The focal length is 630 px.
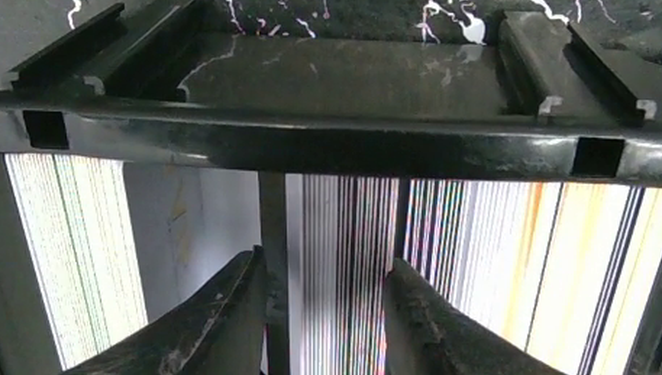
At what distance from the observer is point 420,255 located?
0.149 meters

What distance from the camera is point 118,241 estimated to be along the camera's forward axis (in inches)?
5.30

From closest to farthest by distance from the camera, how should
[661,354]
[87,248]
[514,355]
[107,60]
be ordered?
[514,355] → [107,60] → [87,248] → [661,354]

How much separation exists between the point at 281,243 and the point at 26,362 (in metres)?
0.067

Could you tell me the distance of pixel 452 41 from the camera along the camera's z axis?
168 millimetres

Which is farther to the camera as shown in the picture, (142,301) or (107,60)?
(142,301)

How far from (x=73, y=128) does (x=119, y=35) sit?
3.9 centimetres

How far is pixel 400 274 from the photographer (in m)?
0.127

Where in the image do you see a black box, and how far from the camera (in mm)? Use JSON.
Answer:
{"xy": [307, 123], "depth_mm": 97}

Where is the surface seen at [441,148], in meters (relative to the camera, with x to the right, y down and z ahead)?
(0.017, -0.006, 0.095)

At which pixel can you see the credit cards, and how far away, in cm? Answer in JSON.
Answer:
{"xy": [496, 270], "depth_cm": 14.9}

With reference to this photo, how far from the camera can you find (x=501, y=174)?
0.097 metres

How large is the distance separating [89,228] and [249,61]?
0.051 metres

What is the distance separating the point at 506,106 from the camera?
12.3 centimetres

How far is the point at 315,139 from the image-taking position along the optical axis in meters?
0.097

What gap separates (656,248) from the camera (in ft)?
0.465

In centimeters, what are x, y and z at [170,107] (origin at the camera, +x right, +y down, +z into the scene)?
(-2.6, -1.3, 10.1)

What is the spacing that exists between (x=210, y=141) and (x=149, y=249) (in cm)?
5.2

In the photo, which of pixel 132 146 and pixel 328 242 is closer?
pixel 132 146
